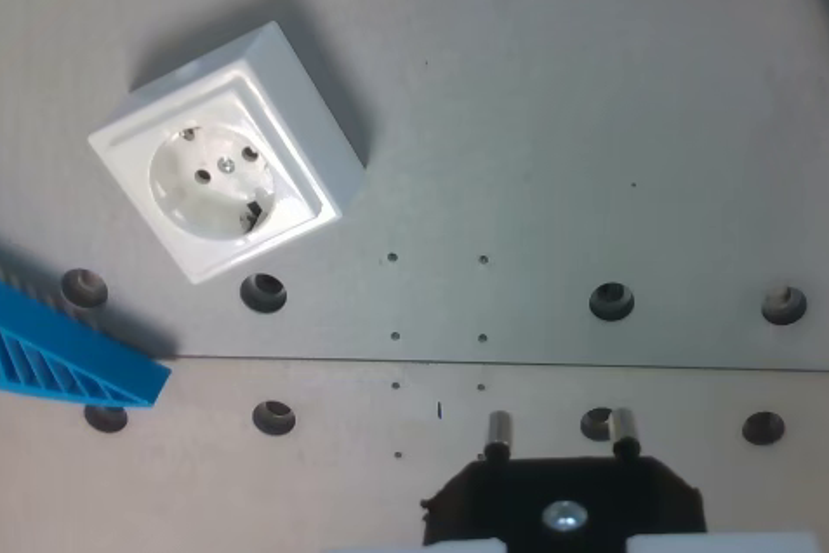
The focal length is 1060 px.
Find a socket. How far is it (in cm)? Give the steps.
Location: (226, 150)
Edges: (140, 212), (323, 102)
Span in pixels = √((323 - 140)² + (212 - 102)²) = 214 px
Physical span ≈ 7.3 cm
Distance = focal length × physical span / span in pixels = 1060 × 7.3 / 214 = 36.2 cm
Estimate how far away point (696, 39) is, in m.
0.378
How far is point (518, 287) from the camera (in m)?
0.423
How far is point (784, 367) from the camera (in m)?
0.441
